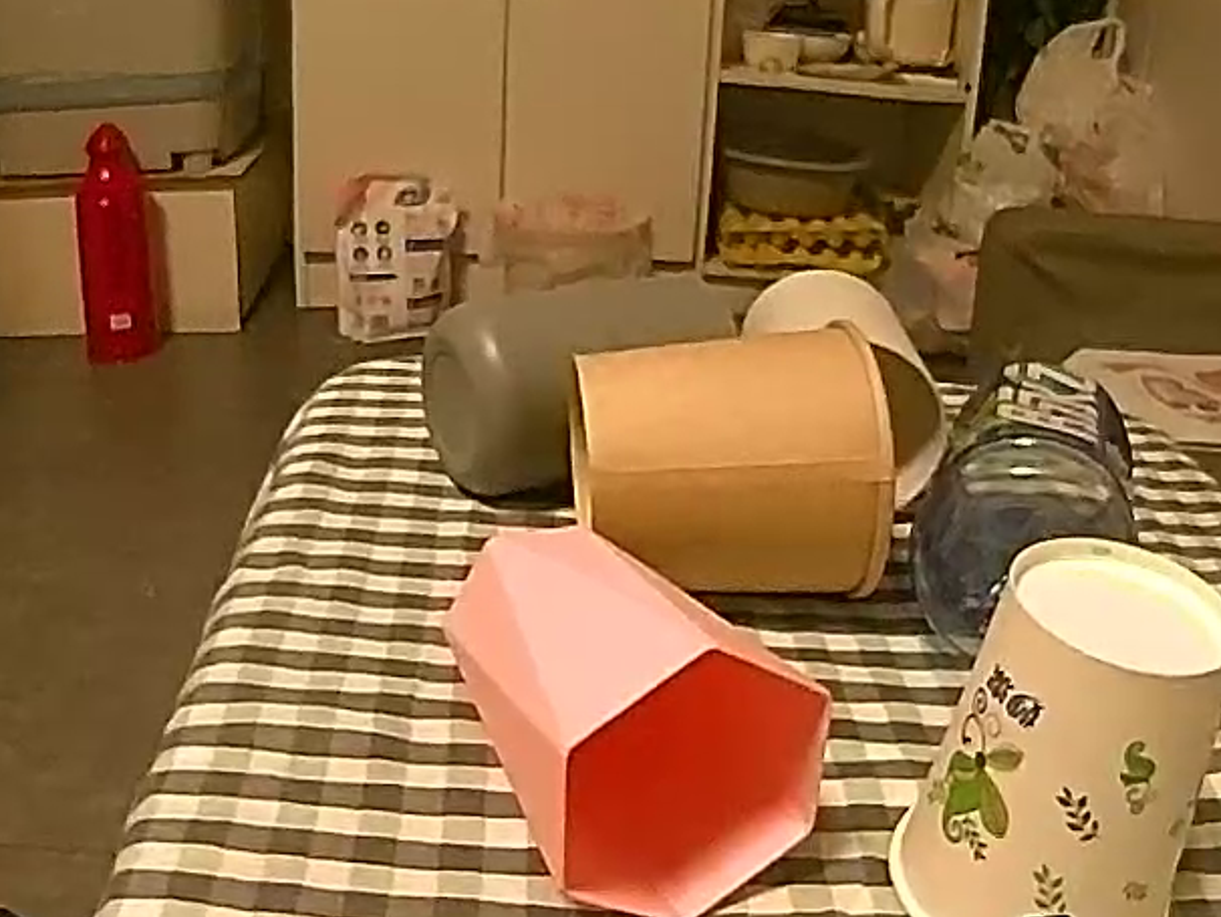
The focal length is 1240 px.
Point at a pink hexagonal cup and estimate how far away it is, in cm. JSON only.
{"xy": [655, 746], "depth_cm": 24.8}
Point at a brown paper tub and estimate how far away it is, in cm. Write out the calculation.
Location: (734, 464)
Endpoints: (575, 485), (894, 456)
Size in the image = √((894 − 575)² + (485 − 456)²) = 320 px
Real size ≈ 9.2 cm
Depth = focal length × real size / size in the image = 1240 × 9.2 / 320 = 35.6 cm
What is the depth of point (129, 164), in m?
1.831
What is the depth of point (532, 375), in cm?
41.2
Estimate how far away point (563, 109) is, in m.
1.966
